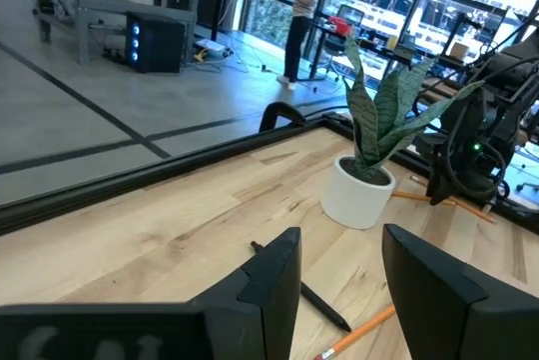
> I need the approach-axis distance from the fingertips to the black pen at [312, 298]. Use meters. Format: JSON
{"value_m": 0.180}
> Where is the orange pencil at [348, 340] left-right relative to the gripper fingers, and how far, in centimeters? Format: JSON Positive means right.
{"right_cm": 2.6}
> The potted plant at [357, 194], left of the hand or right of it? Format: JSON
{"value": "right"}
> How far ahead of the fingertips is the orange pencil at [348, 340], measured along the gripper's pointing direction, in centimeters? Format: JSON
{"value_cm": 14.3}
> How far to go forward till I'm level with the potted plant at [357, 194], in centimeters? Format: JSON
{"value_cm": 32.2}
